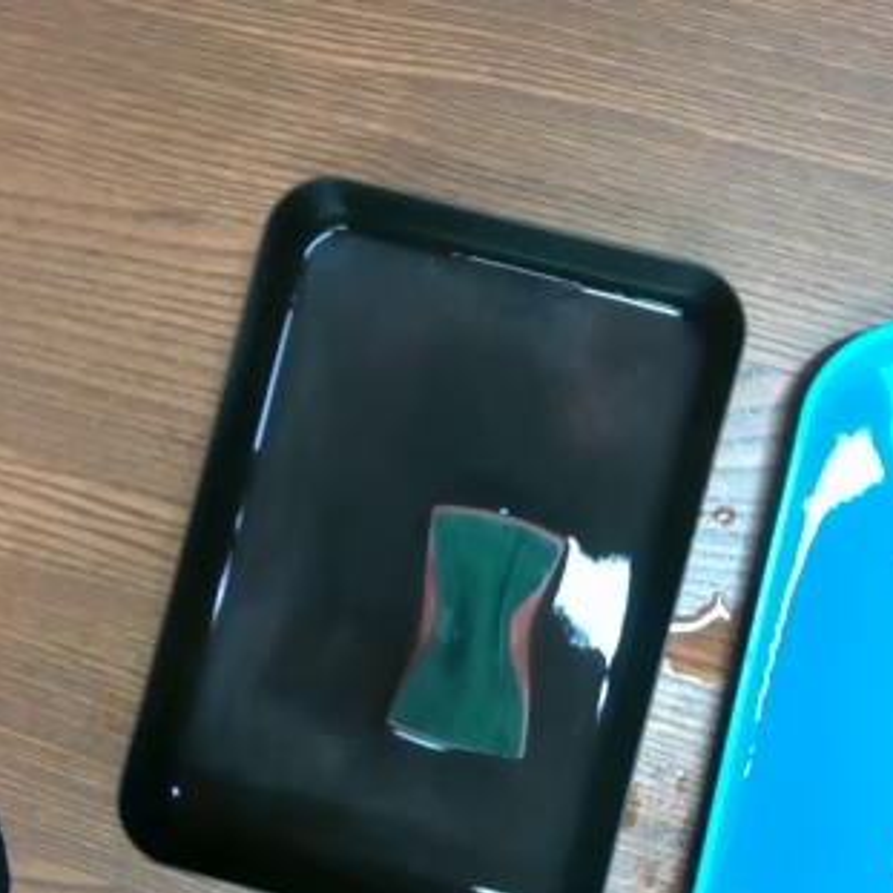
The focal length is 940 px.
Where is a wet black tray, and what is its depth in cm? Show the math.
Pixel: (483, 368)
Endpoints: (195, 508), (665, 628)
Size in the image = sqrt((665 - 195)^2 + (628 - 508)^2) = 485 px
Real size: about 19.9 cm
Depth = focal length * real size / size in the image = 940 * 19.9 / 485 = 38.6 cm
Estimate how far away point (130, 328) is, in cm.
40.0
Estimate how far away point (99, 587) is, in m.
0.398
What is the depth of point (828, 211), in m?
0.389
